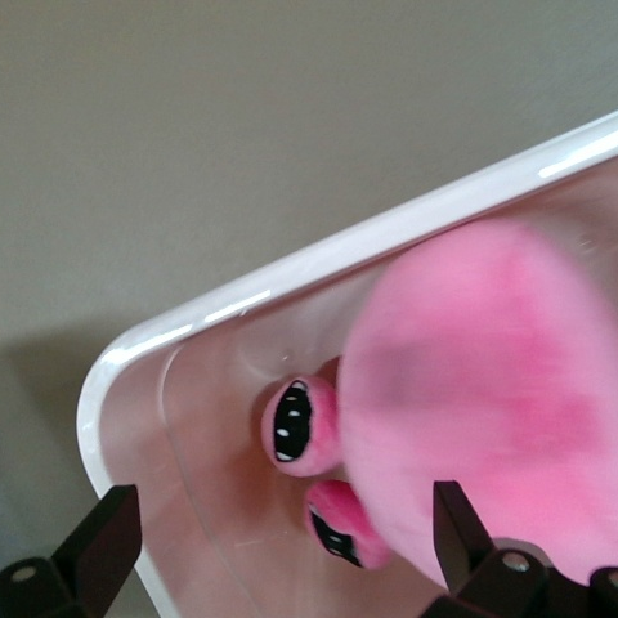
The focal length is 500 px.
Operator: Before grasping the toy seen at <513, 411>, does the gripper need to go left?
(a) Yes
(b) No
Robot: (b) No
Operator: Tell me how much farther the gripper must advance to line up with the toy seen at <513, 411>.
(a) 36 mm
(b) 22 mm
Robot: (a) 36 mm
